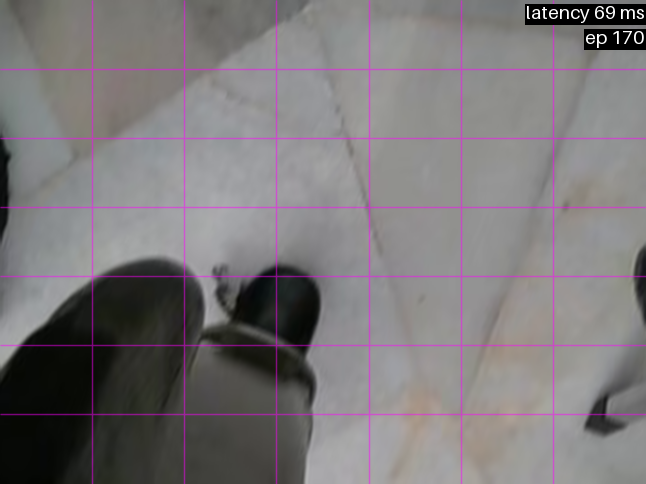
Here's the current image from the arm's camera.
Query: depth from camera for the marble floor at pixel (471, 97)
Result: 61.4 centimetres
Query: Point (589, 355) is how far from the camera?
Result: 63.9 centimetres
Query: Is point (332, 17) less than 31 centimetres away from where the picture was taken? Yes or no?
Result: no
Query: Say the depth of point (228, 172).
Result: 61.9 centimetres
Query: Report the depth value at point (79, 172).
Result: 62.0 centimetres
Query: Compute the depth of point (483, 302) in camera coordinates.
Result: 63.3 centimetres
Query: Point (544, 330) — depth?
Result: 63.6 centimetres
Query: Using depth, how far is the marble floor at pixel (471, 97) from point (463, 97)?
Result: 0.6 centimetres
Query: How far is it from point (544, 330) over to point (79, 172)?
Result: 42.2 centimetres
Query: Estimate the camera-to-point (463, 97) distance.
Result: 61.4 centimetres
